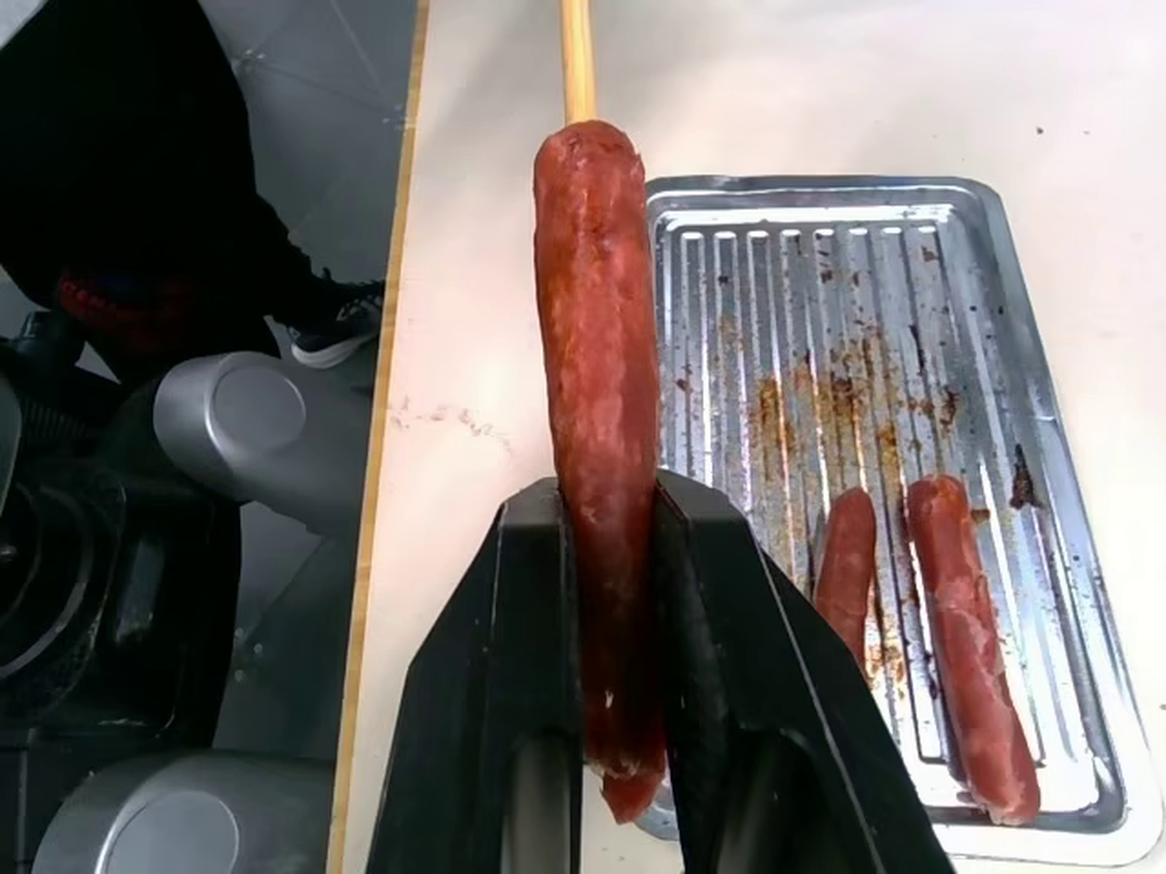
Width across the slim glossy reddish-brown sausage, please. Answer: Best guess: 1.2 cm.
Measure longest side of the slim glossy reddish-brown sausage. Answer: Around 9.4 cm long.
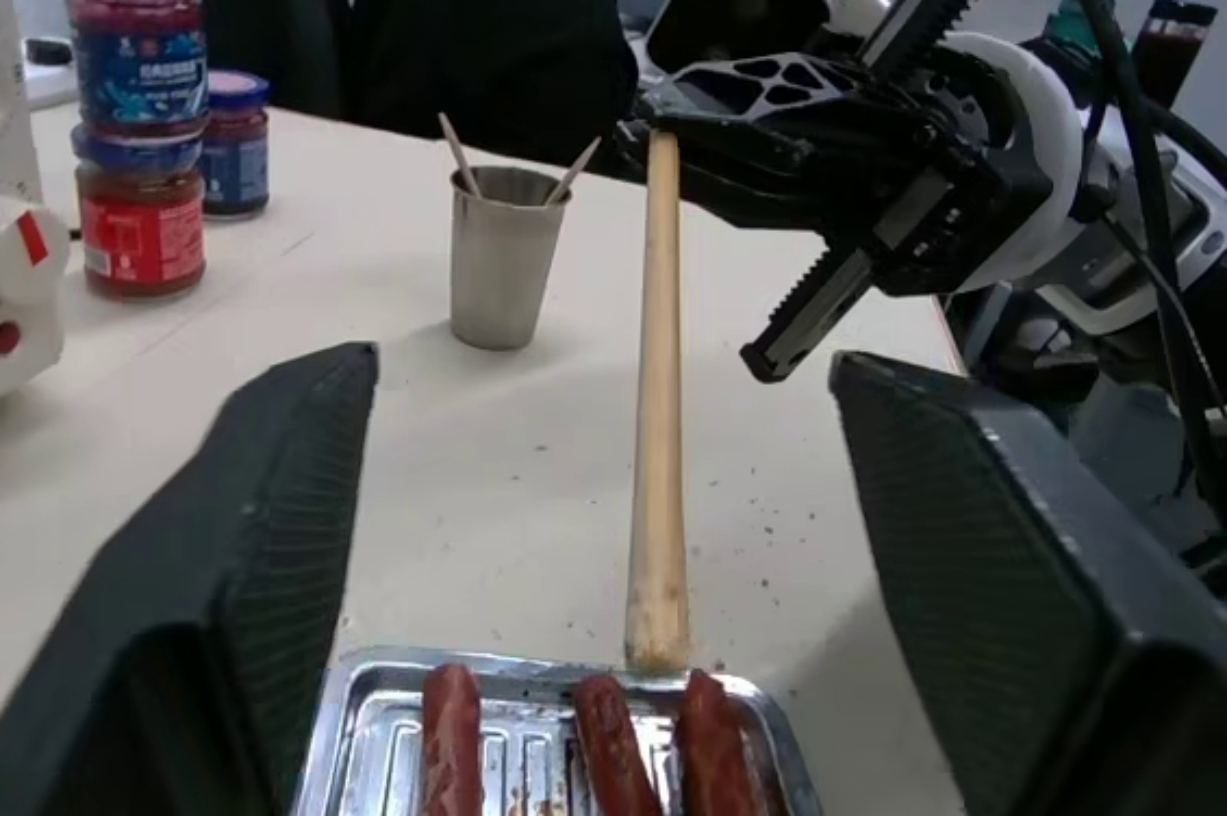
Width across the cup, please. Answer: Best guess: 5.1 cm.
Measure longest side of the cup. Answer: Around 9.8 cm long.
